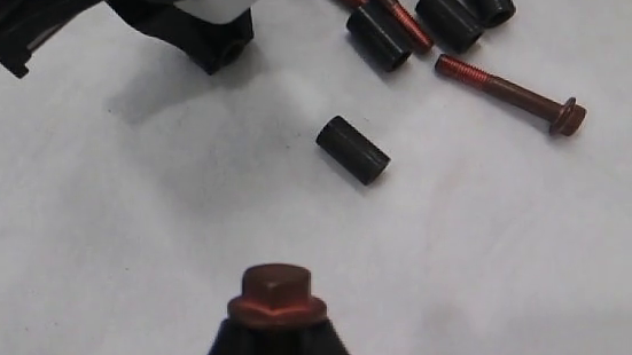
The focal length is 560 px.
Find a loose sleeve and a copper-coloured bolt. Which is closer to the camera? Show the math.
Loose sleeve: at (352, 149), depth ≈ 26.4 cm
Copper-coloured bolt: at (278, 292), depth ≈ 10.3 cm
Comparison: 10.3 < 26.4
Closer to the camera: copper-coloured bolt
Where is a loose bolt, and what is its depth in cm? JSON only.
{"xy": [513, 95], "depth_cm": 27.9}
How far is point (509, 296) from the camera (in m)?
0.26
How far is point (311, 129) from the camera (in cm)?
28.4
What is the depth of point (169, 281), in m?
0.26
